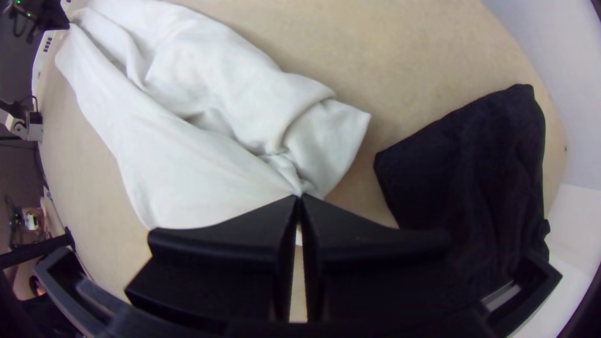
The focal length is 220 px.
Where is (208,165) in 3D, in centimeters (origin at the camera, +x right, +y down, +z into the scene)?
(-6.8, 1.6, 14.8)

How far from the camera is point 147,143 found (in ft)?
0.531

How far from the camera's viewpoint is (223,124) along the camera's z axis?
0.480ft

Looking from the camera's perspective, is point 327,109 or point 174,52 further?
point 174,52

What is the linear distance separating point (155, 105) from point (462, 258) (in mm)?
283

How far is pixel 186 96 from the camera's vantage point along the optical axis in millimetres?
155

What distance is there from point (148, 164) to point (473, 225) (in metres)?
0.271

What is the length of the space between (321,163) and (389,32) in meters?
0.121

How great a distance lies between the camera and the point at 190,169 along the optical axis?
0.506ft

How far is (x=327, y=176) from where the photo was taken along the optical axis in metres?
0.125

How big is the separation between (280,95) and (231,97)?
37 millimetres

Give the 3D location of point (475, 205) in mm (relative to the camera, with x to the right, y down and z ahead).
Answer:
(118, 42, 105)

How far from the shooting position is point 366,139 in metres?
0.153

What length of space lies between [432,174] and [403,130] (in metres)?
0.044

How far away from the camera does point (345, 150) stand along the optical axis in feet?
0.417

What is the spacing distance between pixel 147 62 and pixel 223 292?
0.229m

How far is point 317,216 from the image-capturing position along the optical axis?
0.069 m

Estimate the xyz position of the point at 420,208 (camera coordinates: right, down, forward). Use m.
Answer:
(0.078, 0.042, 0.120)

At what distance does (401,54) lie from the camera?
14.7 cm

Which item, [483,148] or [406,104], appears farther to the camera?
[406,104]
